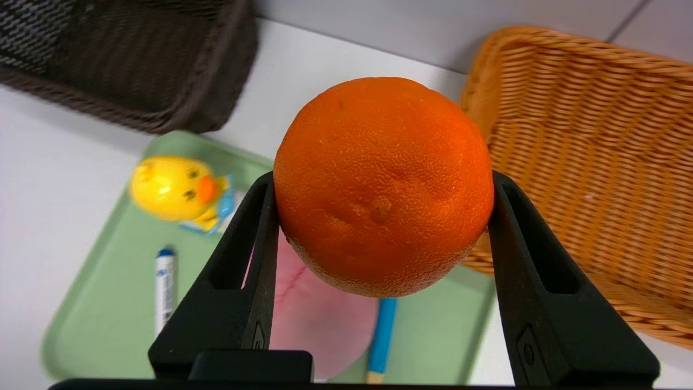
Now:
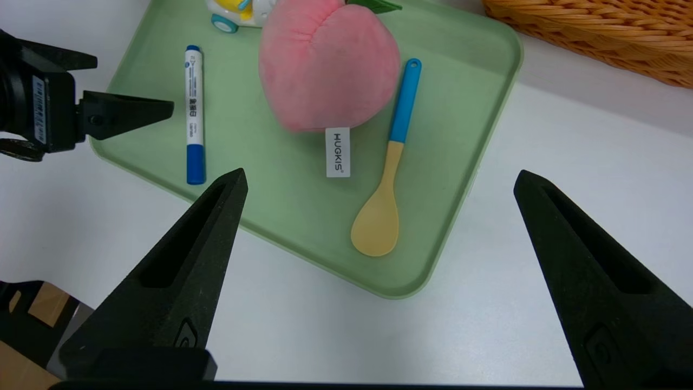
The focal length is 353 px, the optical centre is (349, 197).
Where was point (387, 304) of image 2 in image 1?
out of view
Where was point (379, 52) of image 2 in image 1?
[354, 316]
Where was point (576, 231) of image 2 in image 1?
on the gripper
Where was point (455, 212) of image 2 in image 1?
out of view
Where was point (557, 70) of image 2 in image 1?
hidden
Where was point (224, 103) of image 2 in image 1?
hidden
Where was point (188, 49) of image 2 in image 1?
[161, 254]
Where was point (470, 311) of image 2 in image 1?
out of view
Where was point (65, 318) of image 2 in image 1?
out of view
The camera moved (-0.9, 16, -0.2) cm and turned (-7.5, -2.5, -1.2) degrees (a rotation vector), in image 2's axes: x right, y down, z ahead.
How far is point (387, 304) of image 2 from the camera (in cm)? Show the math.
Match in image 1: out of view, so can't triangulate
Depth by eye ≈ 31.1 cm
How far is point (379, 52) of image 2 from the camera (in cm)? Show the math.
Match in image 1: (354, 316)
Lens distortion: small
Without the rotation = (354, 316) rotated by (7.5, 2.5, 1.2) degrees = (367, 267)
Parallax in y = 267 − 52 = 215 px
Pixels from centre = 267 − 197 = 70 px
Depth = (focal length × move down − pixels from centre × move ahead) ÷ parallax = (353 × 16 − 70 × (-0.2)) ÷ 215 = (5648 − (-14)) ÷ 215 = 5662 ÷ 215 = 26.3 cm
